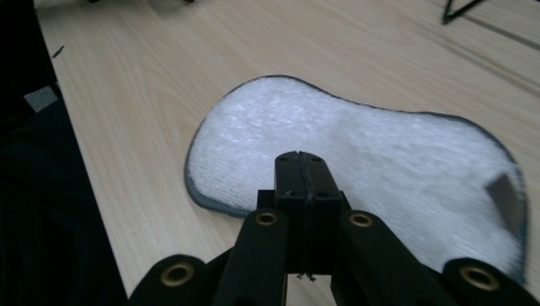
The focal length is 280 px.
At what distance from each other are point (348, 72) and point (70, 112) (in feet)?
0.704

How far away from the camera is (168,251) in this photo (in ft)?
0.475

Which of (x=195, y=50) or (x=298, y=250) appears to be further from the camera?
(x=195, y=50)

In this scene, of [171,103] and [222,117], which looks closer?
[222,117]

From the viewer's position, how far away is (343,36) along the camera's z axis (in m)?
0.211

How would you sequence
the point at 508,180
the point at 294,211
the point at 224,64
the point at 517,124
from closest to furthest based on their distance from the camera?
the point at 294,211, the point at 508,180, the point at 517,124, the point at 224,64

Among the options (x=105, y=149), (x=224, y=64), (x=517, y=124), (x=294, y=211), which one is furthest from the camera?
(x=224, y=64)

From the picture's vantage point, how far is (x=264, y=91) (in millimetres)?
179

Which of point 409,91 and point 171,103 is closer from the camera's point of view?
point 409,91

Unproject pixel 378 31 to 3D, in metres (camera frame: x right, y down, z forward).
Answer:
(0.083, -0.092, 0.207)

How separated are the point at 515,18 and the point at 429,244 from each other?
180mm

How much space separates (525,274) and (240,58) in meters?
0.207

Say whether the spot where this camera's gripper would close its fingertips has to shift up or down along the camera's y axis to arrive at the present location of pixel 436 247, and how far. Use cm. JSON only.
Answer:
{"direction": "down", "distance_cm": 3.1}

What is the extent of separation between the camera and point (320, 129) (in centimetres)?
16.2

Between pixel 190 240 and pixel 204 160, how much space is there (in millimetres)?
46

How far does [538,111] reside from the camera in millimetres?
151

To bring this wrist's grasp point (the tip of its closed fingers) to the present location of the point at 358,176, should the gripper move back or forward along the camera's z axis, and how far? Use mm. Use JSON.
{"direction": "forward", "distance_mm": 32}

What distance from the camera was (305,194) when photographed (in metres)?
0.079

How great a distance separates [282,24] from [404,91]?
117 millimetres

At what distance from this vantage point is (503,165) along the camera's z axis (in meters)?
0.131

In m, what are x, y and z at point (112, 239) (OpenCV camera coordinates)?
(-0.088, 0.048, 0.154)

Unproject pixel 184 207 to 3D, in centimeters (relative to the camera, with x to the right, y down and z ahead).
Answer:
(-4.8, 3.0, 15.7)

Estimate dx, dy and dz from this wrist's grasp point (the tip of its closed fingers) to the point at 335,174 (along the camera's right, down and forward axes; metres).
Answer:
(0.027, 0.003, 0.036)

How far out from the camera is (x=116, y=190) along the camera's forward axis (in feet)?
0.564

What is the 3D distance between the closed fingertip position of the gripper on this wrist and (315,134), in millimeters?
56

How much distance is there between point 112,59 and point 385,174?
0.246 meters

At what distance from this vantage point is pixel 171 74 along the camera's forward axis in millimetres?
221
